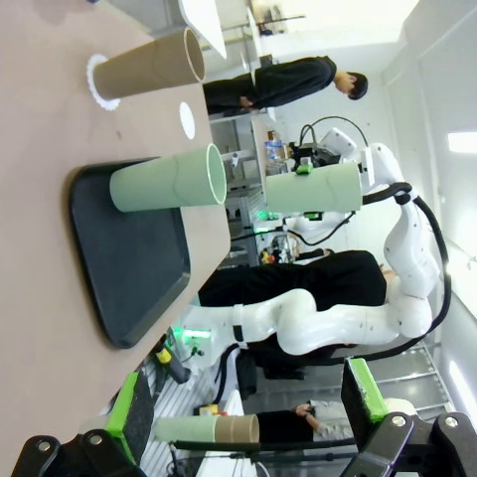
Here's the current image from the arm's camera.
the cups at [169, 181] real width (centimeters): 7.1
the cups at [169, 181] z distance from camera (centimeters): 48.1
the cups at [169, 181] size along longest axis (centimeters): 17.3
